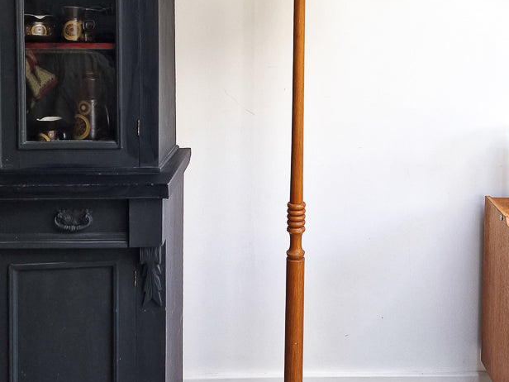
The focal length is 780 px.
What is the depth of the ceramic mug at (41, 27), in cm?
193.3
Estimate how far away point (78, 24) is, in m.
1.944
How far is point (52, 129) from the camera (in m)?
1.941
